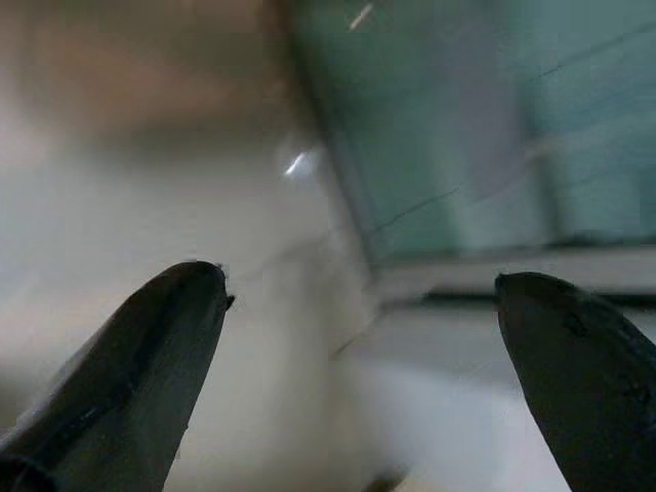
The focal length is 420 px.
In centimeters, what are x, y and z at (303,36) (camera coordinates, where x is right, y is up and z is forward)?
(-4.5, 43.3, 87.3)

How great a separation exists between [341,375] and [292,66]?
66.7cm

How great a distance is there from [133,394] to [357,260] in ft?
2.85

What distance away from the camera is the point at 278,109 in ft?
2.81

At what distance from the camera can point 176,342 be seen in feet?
0.24

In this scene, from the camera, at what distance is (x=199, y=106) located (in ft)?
2.64

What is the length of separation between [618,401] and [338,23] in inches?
35.58

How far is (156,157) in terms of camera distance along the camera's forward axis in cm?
79.5

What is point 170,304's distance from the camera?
0.07m

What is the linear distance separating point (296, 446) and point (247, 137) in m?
0.62

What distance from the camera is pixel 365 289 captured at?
93.9cm

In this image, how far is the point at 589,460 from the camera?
0.07 meters

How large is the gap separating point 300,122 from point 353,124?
0.363 ft

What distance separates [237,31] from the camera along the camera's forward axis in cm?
82.5

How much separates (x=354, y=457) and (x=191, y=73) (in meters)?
0.86

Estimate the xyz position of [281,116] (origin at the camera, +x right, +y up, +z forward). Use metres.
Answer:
(-0.091, 0.259, 0.858)

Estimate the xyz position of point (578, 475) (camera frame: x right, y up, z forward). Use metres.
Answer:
(0.046, -0.042, 0.075)

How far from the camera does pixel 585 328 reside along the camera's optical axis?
71 millimetres

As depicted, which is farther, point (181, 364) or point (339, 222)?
point (339, 222)

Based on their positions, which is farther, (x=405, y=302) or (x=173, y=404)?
(x=405, y=302)

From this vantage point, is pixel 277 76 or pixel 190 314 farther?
pixel 277 76
